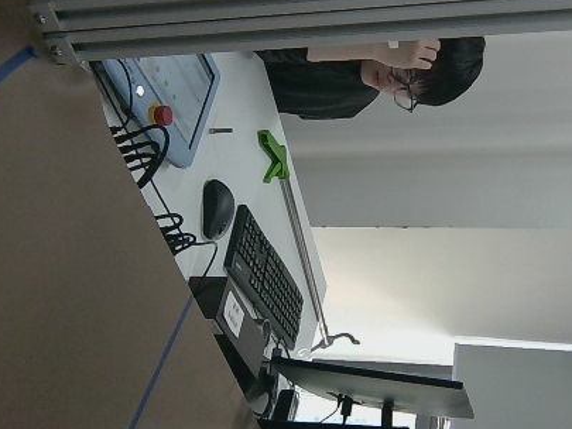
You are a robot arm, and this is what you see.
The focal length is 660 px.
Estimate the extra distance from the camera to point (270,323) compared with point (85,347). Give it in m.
0.69m

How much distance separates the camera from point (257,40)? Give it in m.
0.56m

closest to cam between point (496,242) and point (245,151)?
point (245,151)

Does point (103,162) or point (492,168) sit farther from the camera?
point (492,168)

